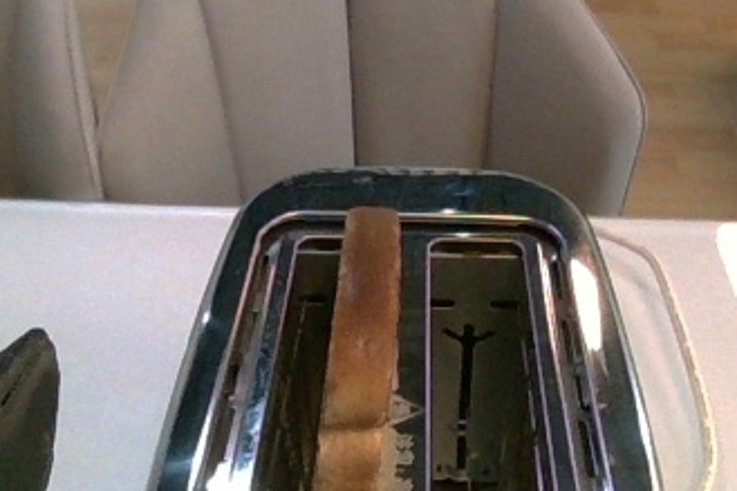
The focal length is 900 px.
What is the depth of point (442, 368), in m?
0.396
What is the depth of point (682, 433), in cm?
50.9
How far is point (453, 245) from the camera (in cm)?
36.1
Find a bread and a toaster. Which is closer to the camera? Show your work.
Bread: at (361, 368), depth ≈ 25.5 cm
Toaster: at (525, 393), depth ≈ 31.9 cm
Depths: 25.5 < 31.9
Closer: bread
